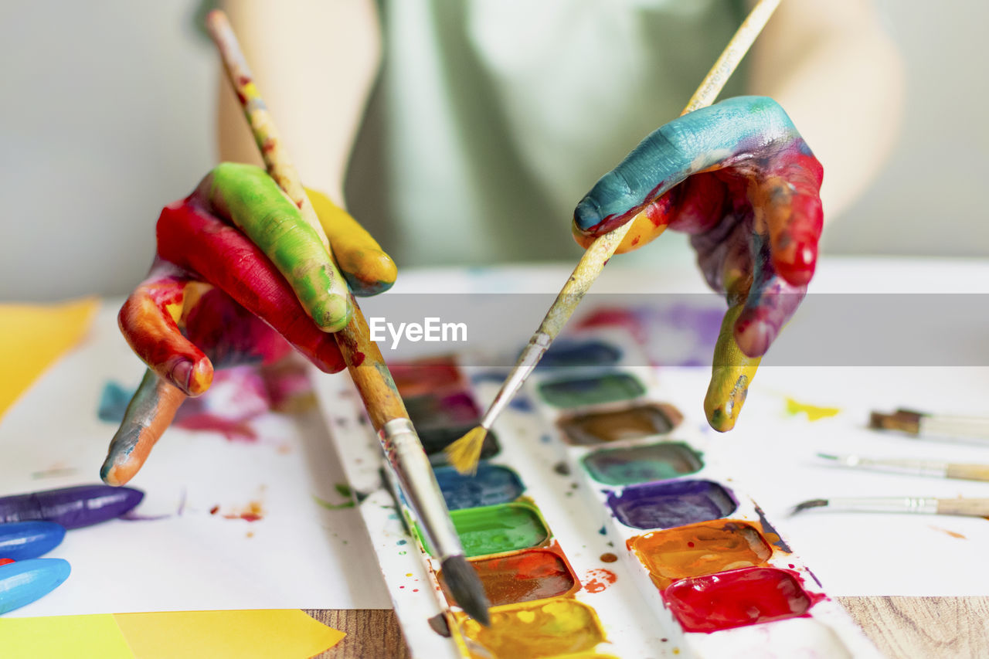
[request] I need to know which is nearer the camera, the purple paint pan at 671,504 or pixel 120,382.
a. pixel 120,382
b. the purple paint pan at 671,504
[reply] b
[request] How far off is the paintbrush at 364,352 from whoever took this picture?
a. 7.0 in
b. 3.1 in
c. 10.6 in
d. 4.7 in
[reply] c
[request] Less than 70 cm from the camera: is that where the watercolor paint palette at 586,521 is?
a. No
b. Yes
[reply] b
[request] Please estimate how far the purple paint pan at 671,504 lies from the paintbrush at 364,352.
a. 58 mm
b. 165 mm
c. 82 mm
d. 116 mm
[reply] c
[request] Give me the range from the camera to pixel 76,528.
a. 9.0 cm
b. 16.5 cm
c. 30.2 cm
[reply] c
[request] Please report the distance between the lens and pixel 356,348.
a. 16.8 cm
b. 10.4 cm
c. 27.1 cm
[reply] c
